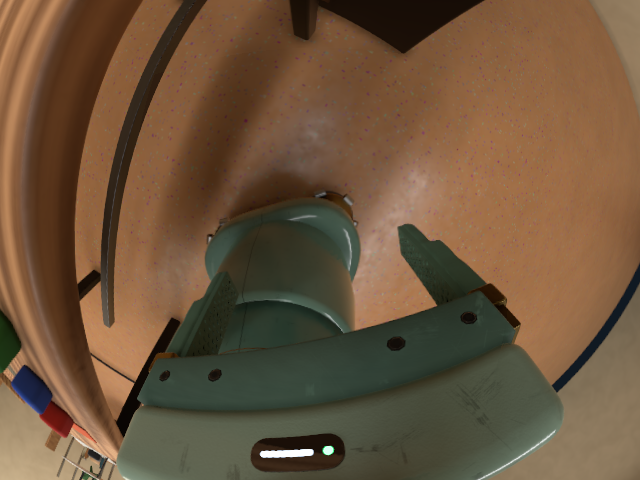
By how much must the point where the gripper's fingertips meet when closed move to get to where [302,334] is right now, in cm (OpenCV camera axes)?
(-2.2, 12.6, 19.4)

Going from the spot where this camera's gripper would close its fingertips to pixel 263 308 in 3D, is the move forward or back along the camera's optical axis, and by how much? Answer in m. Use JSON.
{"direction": "forward", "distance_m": 0.220}

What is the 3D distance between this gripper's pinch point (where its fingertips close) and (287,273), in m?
0.277

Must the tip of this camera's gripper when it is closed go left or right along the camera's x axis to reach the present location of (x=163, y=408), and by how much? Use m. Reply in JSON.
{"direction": "left", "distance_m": 0.040}

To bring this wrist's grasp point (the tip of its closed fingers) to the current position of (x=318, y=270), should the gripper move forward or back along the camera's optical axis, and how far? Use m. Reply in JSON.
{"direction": "forward", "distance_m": 0.308}

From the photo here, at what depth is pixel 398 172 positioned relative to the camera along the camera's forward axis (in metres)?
0.832

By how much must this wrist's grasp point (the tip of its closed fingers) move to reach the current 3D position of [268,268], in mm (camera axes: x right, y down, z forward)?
(-87, 36, 273)

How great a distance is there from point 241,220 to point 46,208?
0.558 metres

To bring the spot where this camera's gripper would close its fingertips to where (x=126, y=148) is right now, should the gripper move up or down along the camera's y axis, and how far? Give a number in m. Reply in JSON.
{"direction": "up", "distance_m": 0.266}

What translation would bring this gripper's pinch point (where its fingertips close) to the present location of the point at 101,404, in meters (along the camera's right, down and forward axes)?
(-0.307, 0.220, 0.038)

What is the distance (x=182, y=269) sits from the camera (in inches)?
37.33

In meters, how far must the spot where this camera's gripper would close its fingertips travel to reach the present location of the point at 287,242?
0.355

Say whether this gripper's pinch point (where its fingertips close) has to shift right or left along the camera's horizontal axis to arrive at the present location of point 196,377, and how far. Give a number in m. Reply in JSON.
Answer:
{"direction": "left", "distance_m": 0.032}

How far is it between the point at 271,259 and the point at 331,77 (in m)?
0.636

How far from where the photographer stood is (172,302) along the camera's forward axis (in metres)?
1.020

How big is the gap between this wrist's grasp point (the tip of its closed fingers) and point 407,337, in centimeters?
10.1

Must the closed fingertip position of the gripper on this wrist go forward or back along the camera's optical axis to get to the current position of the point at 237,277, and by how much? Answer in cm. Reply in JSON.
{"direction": "forward", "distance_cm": 26.7}

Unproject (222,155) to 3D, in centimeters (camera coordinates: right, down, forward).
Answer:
(-34.0, -29.5, 77.4)

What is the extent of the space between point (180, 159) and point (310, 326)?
76.8 cm

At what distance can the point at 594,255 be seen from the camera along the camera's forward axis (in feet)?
3.656
